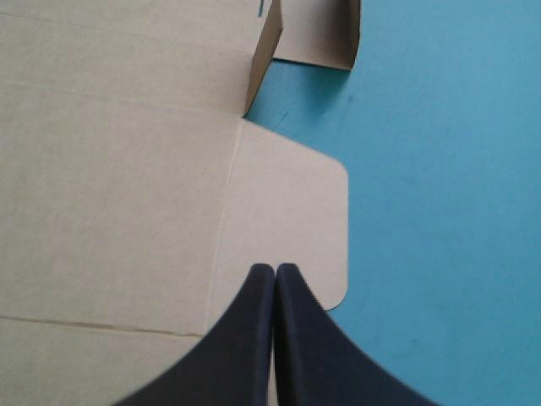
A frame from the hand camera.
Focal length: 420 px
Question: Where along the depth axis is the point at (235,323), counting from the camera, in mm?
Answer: That's 86 millimetres.

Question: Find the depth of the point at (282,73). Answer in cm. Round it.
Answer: 42 centimetres.

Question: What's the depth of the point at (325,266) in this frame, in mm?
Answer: It's roughly 313 millimetres from the lens.

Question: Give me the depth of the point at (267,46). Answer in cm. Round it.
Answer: 37 centimetres.

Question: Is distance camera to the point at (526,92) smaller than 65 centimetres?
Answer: Yes.

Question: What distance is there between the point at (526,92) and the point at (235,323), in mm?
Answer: ~474 millimetres

